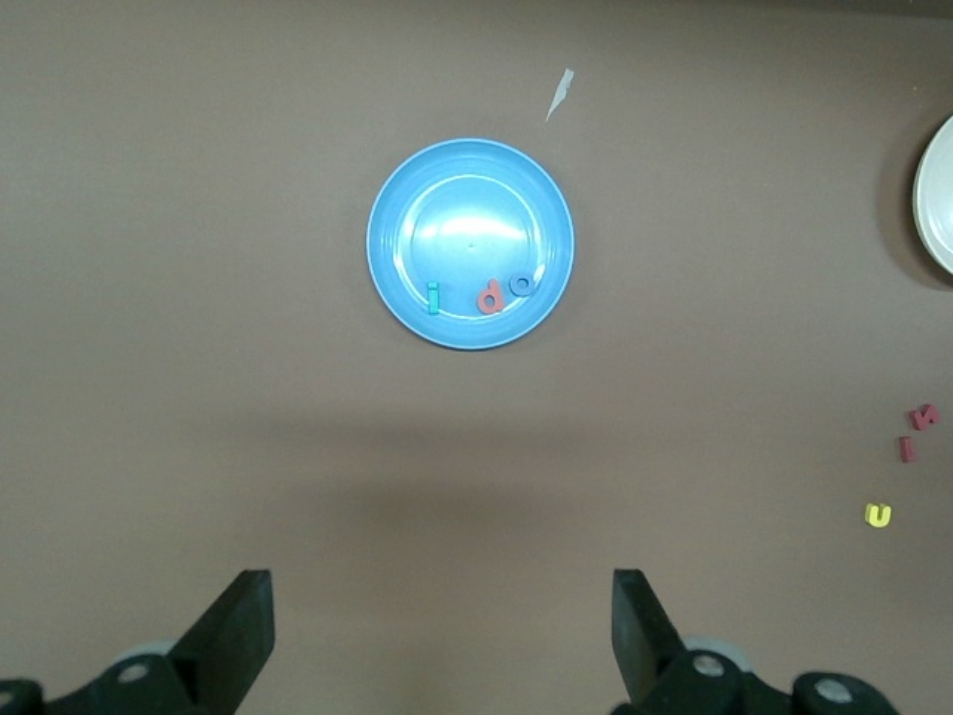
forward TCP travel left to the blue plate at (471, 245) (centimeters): 42
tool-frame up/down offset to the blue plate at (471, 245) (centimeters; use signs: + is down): -14
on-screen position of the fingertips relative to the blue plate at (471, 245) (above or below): below
